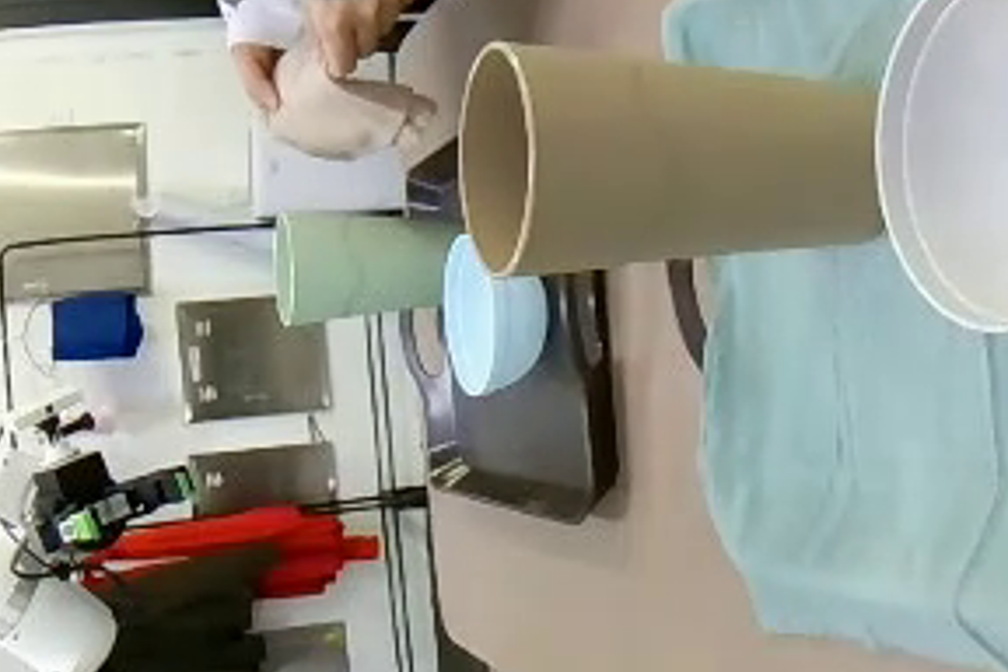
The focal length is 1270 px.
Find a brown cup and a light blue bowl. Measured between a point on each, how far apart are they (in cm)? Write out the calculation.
Brown cup: at (596, 159), depth ≈ 42.6 cm
Light blue bowl: at (495, 316), depth ≈ 82.2 cm
Gap in the image plane ≈ 5.3 cm
Depth gap = 82.2 − 42.6 = 39.6 cm
Total distance = √(gap in the image plane² + depth gap²) = √(5.3² + 39.6²) = 40.0 cm
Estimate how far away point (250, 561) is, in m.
4.230
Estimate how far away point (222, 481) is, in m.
4.302
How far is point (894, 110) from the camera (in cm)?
40.4
